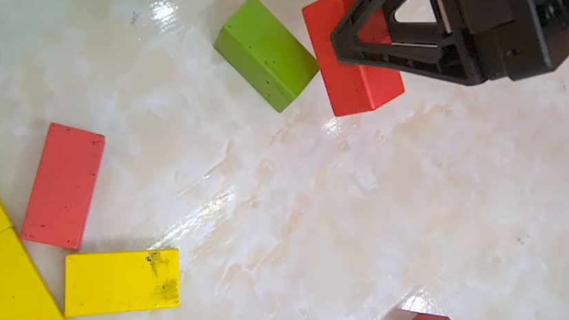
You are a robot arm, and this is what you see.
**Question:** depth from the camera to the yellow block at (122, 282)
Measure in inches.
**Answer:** 9.8

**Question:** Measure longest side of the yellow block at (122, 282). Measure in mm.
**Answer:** 59

